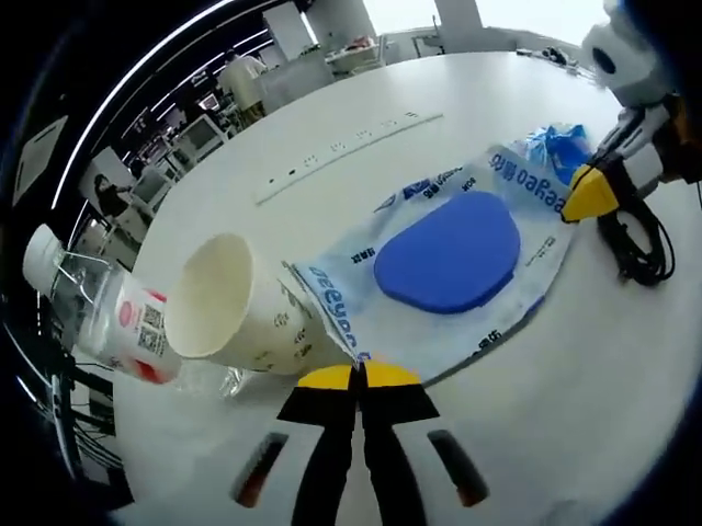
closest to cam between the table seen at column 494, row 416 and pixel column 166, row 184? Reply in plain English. The nearer one is the table seen at column 494, row 416.
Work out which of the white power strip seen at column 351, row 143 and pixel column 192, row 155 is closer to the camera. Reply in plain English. The white power strip seen at column 351, row 143, I think.
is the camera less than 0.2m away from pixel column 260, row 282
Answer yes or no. Yes
